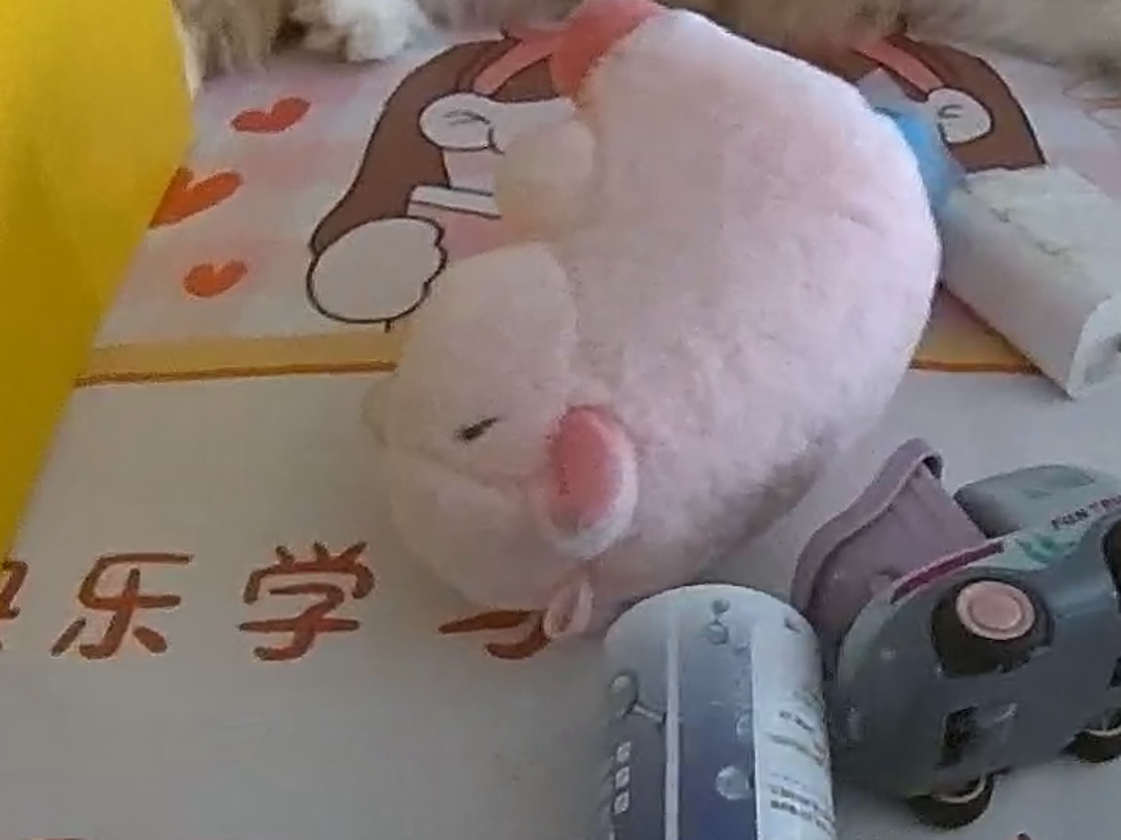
Does the pink pig toy measure narrower than 4.4 inches?
A: Yes B: No
Answer:
A
i want the grey toy car at column 1014, row 639 where the pink pig toy at column 675, row 323 is. how far left/right, up/down and forward/back in camera terms?
A: right 1.8 inches, down 1.7 inches and forward 0.6 inches B: left 1.8 inches, up 1.7 inches and forward 0.6 inches C: left 1.8 inches, down 1.7 inches and forward 0.6 inches D: right 1.8 inches, up 1.7 inches and forward 0.6 inches
Answer:
B
